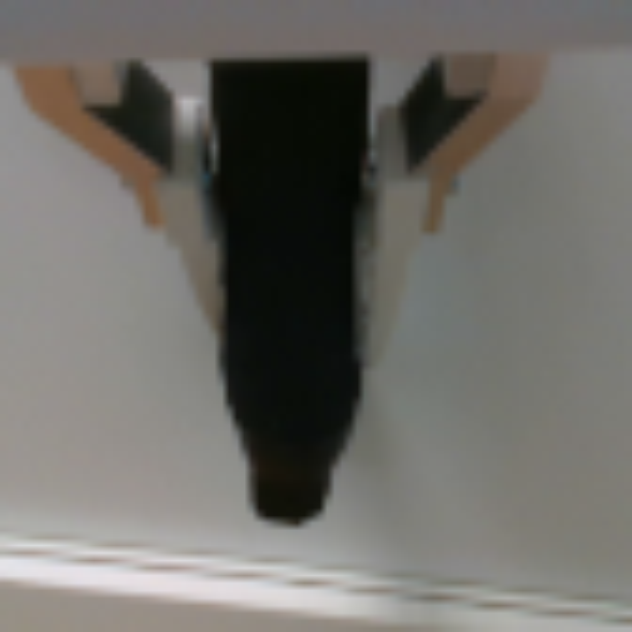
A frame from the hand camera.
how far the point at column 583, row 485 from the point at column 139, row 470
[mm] 172
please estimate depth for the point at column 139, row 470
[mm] 301
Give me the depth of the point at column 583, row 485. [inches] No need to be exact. 12
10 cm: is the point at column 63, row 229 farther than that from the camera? yes
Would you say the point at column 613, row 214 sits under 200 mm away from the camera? no
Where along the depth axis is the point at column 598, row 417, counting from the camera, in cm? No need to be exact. 30
